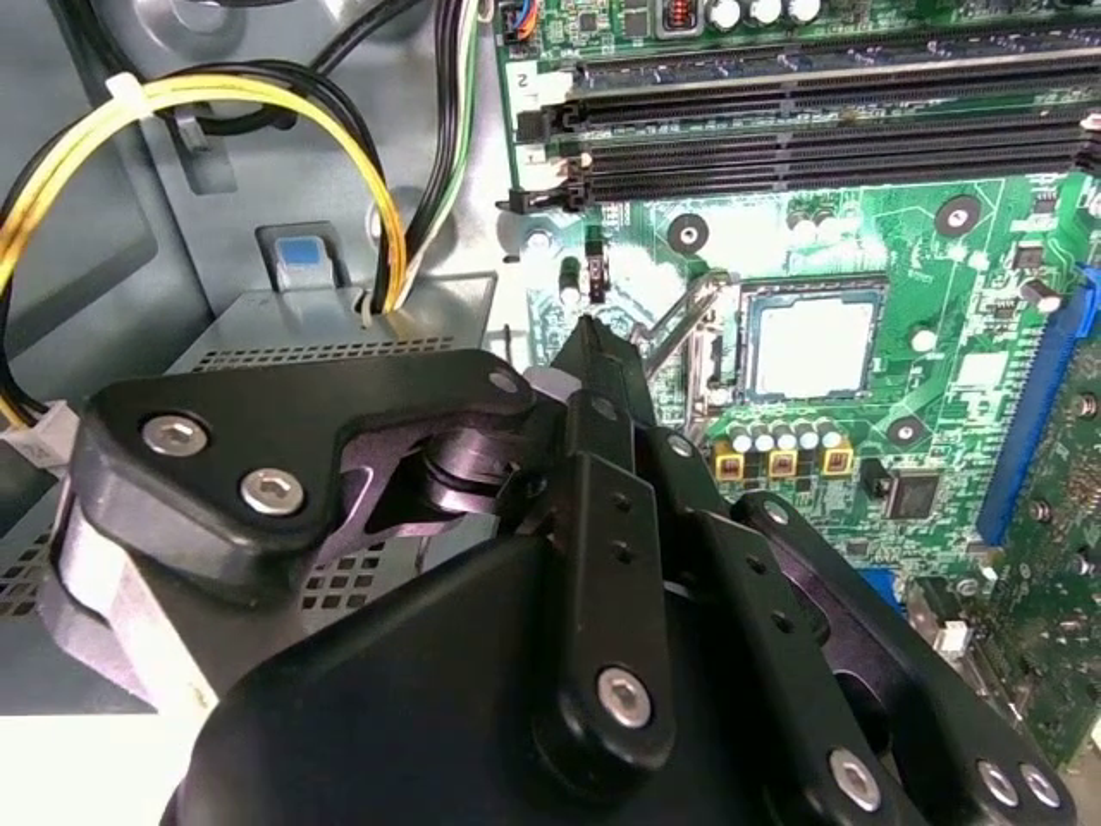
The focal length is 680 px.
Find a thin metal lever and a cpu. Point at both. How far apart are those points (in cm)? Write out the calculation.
Thin metal lever: at (678, 326), depth: about 21.3 cm
Cpu: at (812, 343), depth: about 20.9 cm
Gap across the image: about 4.1 cm
Depth gap = 21.3 - 20.9 = 0.4 cm
Total distance = sqrt(gap across the image^2 + depth gap^2) = sqrt(4.1^2 + 0.4^2) = 4.1 cm
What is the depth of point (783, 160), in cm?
18.1
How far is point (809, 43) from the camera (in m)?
0.162
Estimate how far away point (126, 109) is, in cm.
12.2
